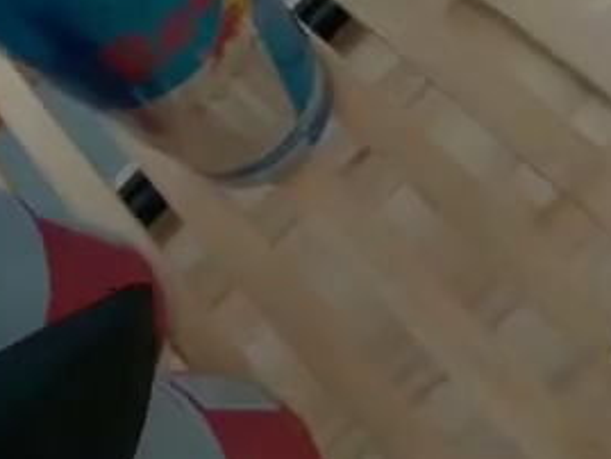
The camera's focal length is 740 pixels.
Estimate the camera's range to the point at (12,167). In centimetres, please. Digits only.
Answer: 26.4
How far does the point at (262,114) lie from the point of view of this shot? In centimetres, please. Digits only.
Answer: 18.1
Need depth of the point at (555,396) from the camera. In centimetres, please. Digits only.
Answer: 17.5
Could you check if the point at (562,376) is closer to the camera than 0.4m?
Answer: yep
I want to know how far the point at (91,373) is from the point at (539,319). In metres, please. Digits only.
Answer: 0.126
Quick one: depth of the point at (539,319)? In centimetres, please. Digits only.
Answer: 18.0
